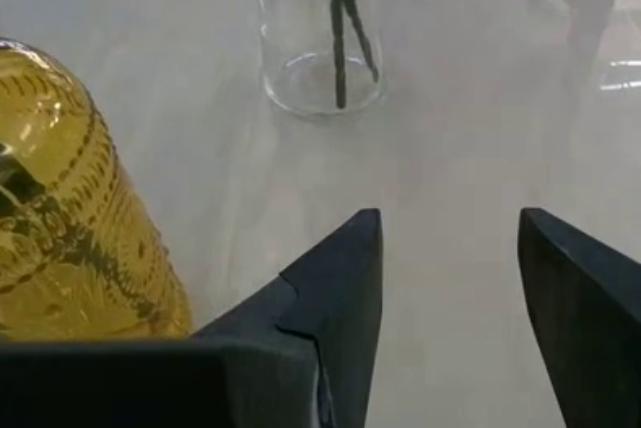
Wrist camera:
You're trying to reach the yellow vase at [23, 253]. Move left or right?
Left, judging by the image.
